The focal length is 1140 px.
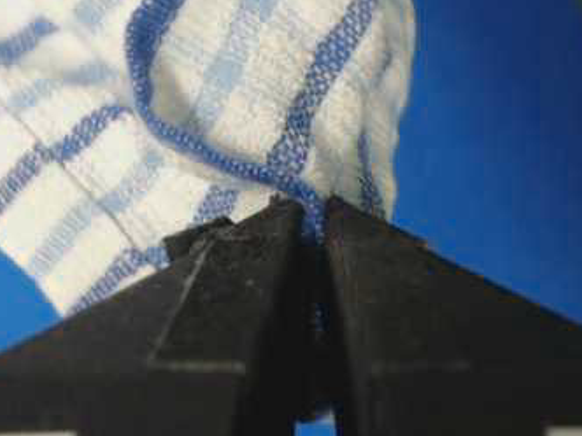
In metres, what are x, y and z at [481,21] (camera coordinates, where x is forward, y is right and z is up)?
(0.561, 0.094, 0.097)

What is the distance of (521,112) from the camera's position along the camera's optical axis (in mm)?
548

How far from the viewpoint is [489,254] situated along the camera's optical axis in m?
0.520

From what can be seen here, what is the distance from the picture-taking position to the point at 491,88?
55.0 cm

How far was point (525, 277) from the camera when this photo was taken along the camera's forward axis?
519 millimetres

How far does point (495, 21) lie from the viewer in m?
0.562

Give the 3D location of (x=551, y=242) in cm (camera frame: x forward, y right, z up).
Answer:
(52.8, 12.1, -1.1)

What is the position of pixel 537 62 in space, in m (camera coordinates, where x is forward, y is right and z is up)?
(0.560, 0.122, 0.077)

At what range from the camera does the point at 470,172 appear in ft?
1.748

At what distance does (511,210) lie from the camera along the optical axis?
1.737ft

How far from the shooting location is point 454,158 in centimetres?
53.4

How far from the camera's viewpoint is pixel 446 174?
0.530m
